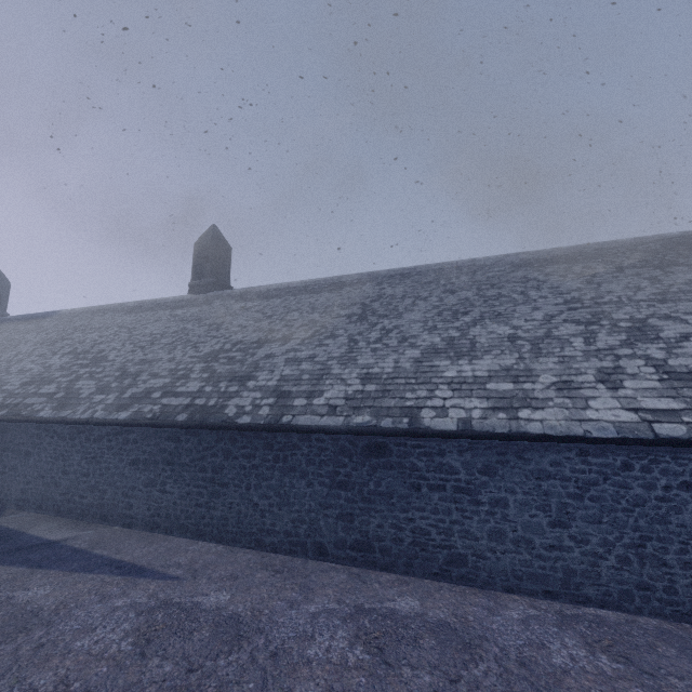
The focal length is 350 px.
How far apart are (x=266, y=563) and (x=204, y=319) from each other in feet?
36.6

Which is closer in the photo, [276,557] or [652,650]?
[652,650]

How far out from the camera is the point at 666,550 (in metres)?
5.68

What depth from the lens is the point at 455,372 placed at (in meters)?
8.33

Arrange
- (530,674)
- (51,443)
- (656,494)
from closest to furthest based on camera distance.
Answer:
(530,674) < (656,494) < (51,443)

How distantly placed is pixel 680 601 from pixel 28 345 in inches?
982

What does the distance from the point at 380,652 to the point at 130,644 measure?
354 centimetres

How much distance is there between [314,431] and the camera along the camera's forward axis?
7.89m

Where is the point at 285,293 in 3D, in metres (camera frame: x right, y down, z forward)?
(-2.79, -2.44, 16.08)

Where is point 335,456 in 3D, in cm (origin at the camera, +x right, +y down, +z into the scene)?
(-23, 250, 780)

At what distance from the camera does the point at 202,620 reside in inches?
216

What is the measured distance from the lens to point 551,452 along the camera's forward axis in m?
6.43

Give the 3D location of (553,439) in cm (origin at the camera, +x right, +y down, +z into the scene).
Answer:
(378, 171, 631)

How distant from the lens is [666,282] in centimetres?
938

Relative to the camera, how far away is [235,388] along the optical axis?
9.93m

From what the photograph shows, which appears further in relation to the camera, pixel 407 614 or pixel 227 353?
pixel 227 353

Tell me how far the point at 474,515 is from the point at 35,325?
83.4ft

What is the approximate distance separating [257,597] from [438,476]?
3.99 meters

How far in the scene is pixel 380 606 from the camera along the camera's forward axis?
5898 mm

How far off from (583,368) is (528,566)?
415 cm

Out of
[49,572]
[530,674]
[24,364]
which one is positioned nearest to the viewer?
[530,674]

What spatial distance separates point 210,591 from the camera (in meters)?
6.31

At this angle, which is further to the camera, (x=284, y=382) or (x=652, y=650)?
(x=284, y=382)
